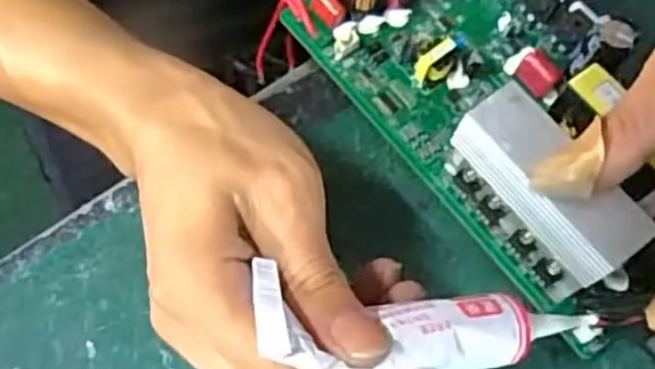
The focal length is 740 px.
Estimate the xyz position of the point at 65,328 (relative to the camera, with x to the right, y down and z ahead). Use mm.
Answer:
(-99, 54, 272)

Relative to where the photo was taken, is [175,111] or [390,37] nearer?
[175,111]

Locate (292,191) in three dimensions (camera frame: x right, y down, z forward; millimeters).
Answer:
(-11, 2, 221)

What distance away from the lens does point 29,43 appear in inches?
10.91

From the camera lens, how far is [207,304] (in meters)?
0.207

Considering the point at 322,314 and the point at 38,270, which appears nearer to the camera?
the point at 322,314

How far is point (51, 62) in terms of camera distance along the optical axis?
27.3 centimetres

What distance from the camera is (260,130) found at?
234 millimetres

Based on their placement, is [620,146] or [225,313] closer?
[225,313]

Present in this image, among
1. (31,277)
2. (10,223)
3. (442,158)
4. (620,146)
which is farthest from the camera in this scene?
(10,223)

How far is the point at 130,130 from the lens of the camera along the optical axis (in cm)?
25.0

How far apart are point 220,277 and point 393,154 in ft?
0.407

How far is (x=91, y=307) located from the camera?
0.903 feet

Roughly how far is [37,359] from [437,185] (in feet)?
0.558

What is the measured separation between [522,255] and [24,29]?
213 mm

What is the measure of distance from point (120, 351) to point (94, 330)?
0.013m

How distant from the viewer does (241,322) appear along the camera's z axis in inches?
8.09

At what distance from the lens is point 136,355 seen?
0.886 ft

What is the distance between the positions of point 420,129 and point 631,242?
9.8 centimetres

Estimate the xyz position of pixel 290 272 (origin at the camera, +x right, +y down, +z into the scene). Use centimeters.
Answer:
(-1.1, 2.6, 21.8)

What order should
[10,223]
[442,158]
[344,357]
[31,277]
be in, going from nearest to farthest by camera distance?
1. [344,357]
2. [31,277]
3. [442,158]
4. [10,223]

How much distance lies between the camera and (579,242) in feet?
0.817
